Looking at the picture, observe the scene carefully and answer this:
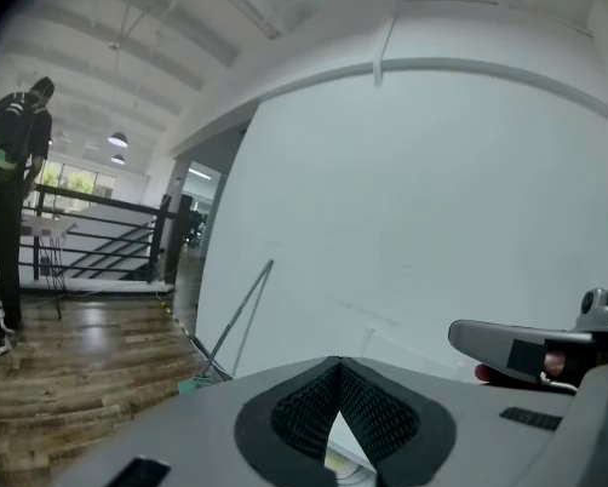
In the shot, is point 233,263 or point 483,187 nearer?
point 483,187

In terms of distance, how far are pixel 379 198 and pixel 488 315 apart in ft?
1.823

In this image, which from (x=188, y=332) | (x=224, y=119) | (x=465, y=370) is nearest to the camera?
(x=465, y=370)

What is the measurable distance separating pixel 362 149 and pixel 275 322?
2.882ft

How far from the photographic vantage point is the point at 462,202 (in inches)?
18.63

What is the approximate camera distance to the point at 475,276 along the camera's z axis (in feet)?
1.341

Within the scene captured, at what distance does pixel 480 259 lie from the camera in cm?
40.9

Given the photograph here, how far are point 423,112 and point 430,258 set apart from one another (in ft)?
2.086

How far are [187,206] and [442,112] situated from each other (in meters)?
2.476

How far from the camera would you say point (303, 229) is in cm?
82.9

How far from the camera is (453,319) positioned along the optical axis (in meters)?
0.420

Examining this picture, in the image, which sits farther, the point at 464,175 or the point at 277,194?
the point at 277,194

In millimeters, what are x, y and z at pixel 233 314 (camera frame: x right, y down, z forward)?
(-431, 407, 1026)

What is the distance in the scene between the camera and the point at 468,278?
42.2cm

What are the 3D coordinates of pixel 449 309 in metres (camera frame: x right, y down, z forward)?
(0.451, 0.198, 0.434)

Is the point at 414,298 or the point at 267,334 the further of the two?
the point at 267,334

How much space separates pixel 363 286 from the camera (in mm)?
619

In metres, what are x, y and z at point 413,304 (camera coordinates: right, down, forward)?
(0.354, 0.195, 0.505)

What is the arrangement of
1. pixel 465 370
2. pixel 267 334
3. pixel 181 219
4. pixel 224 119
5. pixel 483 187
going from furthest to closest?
1. pixel 181 219
2. pixel 224 119
3. pixel 267 334
4. pixel 483 187
5. pixel 465 370

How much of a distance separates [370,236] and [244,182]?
3.015 feet

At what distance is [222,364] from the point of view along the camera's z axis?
103.5cm

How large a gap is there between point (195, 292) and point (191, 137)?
214.7cm

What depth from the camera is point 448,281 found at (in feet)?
1.494
